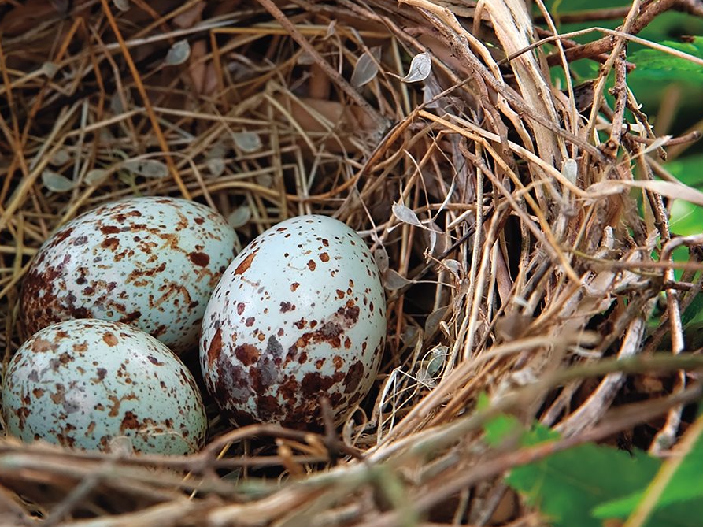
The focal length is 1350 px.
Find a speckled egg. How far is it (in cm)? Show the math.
Location: (131, 268)
Endpoints: (21, 292), (237, 248)
Size in the image = sqrt((237 - 21)**2 + (292 - 248)**2) = 220 px
Actual size ~ 2.8 cm
Distance = focal length * actual size / size in the image = 1350 * 2.8 / 220 = 17.2 cm
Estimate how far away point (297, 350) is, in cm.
15.9
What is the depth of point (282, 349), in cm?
15.9
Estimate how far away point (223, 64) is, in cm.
18.9
